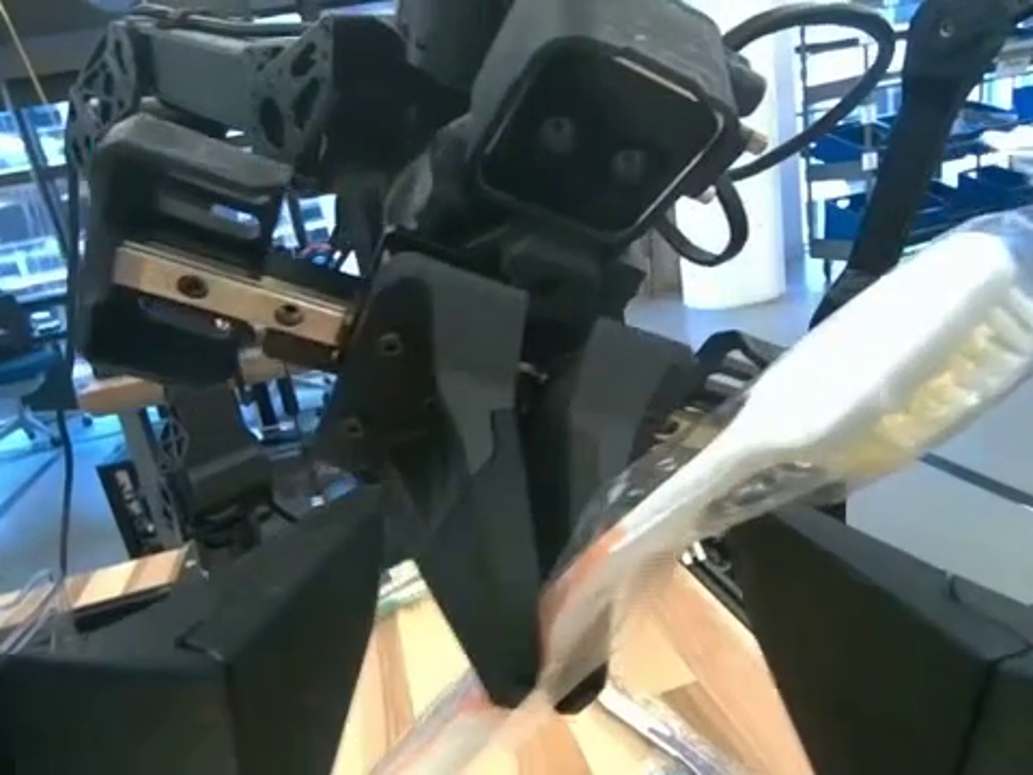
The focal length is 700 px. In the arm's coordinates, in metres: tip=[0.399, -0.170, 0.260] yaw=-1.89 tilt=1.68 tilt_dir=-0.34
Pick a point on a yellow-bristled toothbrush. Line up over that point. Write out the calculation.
Yellow-bristled toothbrush: at (911, 362)
Going straight down, the gripper lands at: (577, 560)
Offset right in the image ≈ 0.040 m
Offset up in the image ≈ -0.025 m (as if seen from straight overhead; perspective puts the point's pixel above the landing spot)
Image right, in the arm's axes = (cos(yaw), sin(yaw)) = (cos(-1.89), sin(-1.89)) = (-0.314, -0.949)
Image up, in the arm's axes = (-sin(yaw), cos(yaw)) = (0.949, -0.314)
Move = offset right · image right + offset up · image up = 0.040 · (-0.314, -0.949) + (-0.025) · (0.949, -0.314) = (-0.036, -0.030) m
New position = tip + move = (0.399, -0.170) + (-0.036, -0.030) = (0.363, -0.200) m
Distance to move = √((-0.036)² + (-0.030)²) = 0.047 m
Lined up before the move (within 0.02 m)? 0.047 ≥ 0.02, so no
